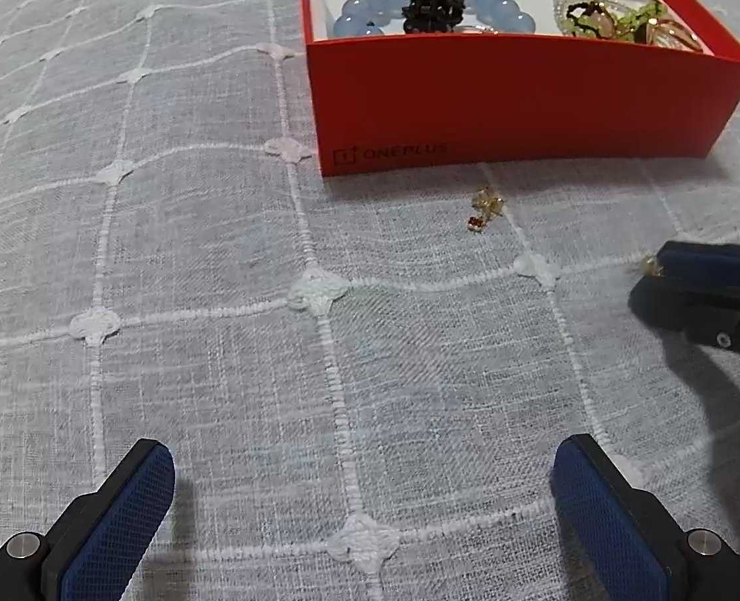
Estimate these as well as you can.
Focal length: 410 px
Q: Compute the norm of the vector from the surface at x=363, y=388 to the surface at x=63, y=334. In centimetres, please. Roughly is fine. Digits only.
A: 10
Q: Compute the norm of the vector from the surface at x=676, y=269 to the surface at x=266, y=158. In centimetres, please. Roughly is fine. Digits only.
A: 15
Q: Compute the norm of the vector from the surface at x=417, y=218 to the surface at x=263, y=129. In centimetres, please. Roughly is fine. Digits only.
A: 7
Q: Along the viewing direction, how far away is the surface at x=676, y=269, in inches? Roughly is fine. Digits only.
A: 5
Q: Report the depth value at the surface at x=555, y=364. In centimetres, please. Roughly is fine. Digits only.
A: 13
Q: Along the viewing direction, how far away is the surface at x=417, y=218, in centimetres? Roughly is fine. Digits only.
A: 16
